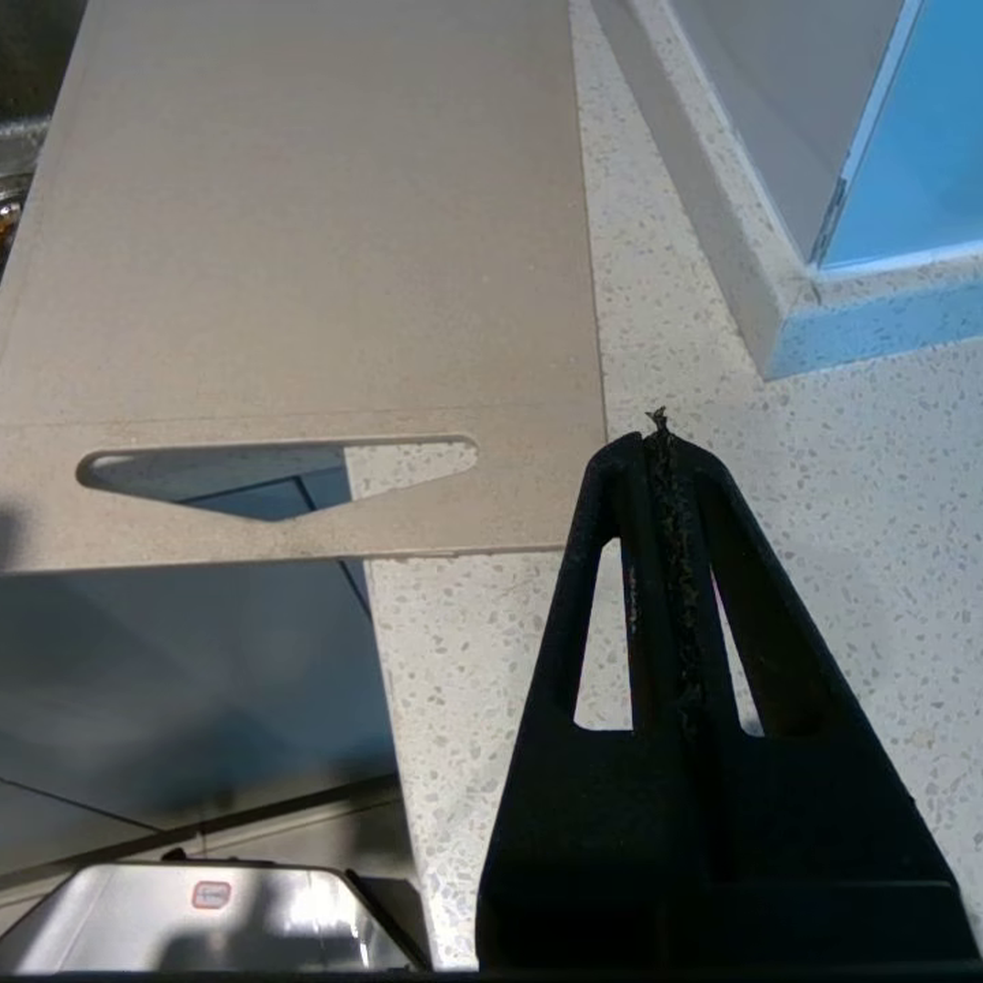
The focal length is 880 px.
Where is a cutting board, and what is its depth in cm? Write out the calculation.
Position in the image: (298, 281)
Edge pixels: (1, 289), (589, 264)
Apparent span = √((589 − 1)² + (289 − 264)²) = 589 px
Physical span ≈ 25.5 cm
Depth = focal length × physical span ÷ apparent span = 880 × 25.5 ÷ 589 = 38.1 cm
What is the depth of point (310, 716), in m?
0.763
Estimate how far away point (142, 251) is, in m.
0.389
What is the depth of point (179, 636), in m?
0.540
